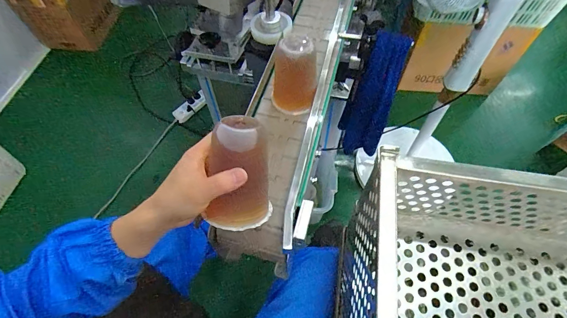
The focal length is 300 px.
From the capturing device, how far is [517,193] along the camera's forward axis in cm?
39.5

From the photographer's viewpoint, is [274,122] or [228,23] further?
[228,23]

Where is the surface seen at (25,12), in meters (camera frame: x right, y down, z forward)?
(-1.585, -0.904, 1.867)

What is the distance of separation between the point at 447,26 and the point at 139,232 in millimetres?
1424

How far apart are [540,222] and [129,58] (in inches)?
90.65

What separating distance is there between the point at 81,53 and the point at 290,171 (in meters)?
2.379

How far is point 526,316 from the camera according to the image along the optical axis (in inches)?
16.67

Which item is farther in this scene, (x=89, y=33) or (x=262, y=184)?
(x=89, y=33)

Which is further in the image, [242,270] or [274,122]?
[242,270]

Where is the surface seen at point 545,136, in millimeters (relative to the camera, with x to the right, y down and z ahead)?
(1313, -115, 1525)

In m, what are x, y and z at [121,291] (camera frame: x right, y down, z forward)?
(-0.197, 0.161, 0.369)

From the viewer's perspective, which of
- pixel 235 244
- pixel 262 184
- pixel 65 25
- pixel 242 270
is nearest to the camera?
pixel 262 184

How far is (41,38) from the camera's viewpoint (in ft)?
6.574

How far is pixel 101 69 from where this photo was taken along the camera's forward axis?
2290mm

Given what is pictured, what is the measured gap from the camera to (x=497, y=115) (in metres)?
1.607

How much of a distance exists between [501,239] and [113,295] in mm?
552

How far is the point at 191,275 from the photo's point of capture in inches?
26.01

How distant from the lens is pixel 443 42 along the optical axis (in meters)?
1.351

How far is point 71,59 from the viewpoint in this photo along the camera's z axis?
2.263m

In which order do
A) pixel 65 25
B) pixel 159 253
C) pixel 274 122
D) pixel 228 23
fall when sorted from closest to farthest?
pixel 274 122 → pixel 159 253 → pixel 228 23 → pixel 65 25

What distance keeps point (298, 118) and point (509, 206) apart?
1.128ft

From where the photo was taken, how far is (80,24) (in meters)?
1.974

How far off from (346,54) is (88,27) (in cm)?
204.4
